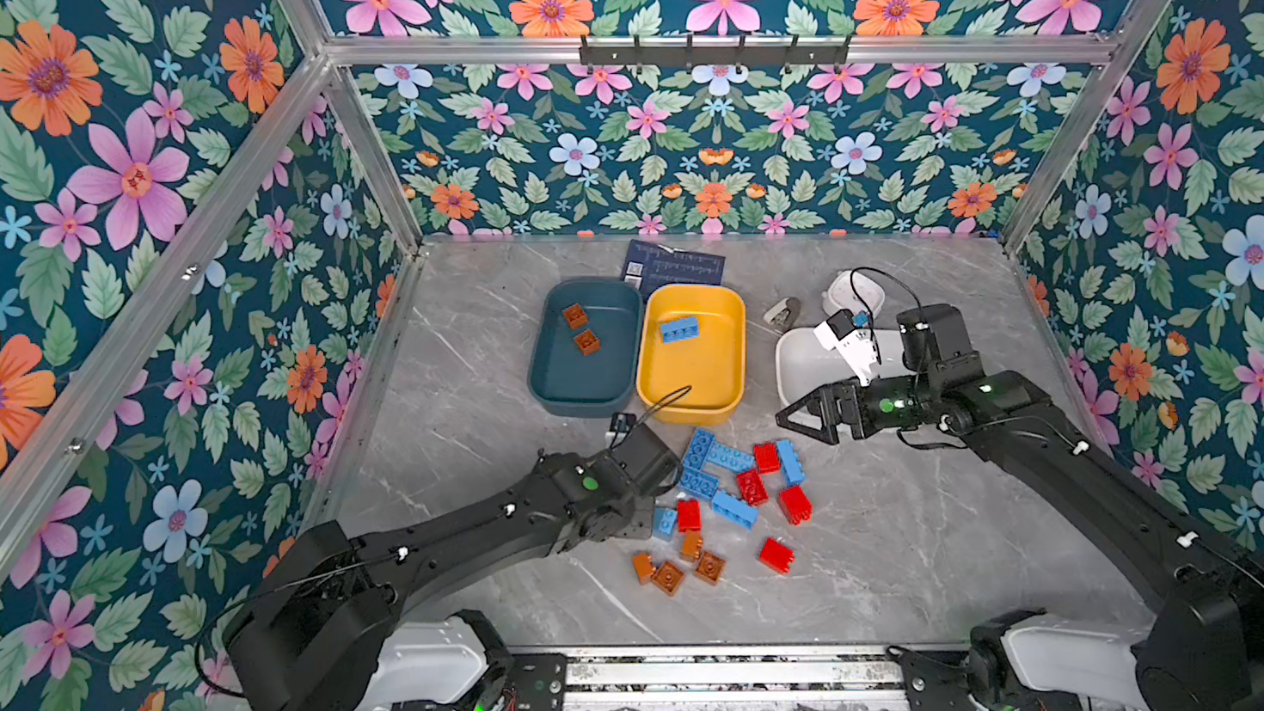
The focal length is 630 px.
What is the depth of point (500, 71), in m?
0.988
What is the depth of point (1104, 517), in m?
0.486
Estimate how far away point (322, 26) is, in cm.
92.2
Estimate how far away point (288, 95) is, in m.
0.865
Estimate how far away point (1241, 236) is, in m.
0.767
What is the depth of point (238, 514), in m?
0.808
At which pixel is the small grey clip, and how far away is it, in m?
(783, 313), 1.078 m
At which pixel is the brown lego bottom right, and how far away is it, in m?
(708, 568), 0.838 m
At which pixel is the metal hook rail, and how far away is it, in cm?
(595, 50), 93.0 cm
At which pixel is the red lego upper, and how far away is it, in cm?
(767, 459), 92.7 cm
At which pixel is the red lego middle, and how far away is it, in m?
(753, 490), 0.899 m
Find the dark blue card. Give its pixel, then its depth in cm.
(649, 265), 116.6 cm
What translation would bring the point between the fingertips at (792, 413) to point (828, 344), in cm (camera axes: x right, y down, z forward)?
3.5, -9.0, -4.0
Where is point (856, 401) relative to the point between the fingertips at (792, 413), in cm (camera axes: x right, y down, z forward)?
5.4, -3.0, -9.3
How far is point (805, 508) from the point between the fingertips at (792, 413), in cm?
17.9
